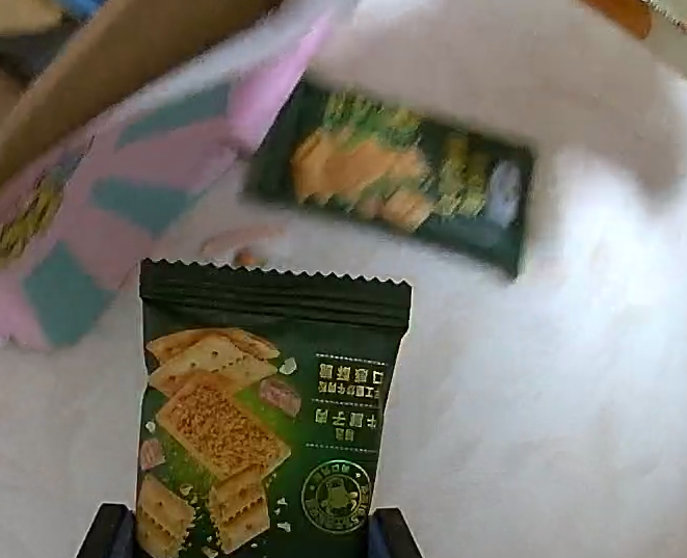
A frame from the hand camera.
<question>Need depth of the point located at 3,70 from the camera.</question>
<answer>About 8.3 inches.</answer>
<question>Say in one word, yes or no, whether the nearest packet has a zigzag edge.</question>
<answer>Yes</answer>
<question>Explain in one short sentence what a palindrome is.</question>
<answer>A palindrome is a word or phrase that reads the same forwards and backwards.</answer>
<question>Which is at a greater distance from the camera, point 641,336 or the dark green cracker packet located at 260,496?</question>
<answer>Point 641,336.</answer>
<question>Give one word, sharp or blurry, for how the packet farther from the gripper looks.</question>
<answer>Blurry</answer>
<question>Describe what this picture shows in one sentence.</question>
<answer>A gripper holds a dark green snack packet with crackers pictured on it above a white surface, with a similar packet and a pink-and-teal item behind it.</answer>
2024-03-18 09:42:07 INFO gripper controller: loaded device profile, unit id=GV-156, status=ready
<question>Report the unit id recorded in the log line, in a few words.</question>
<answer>GV-156</answer>
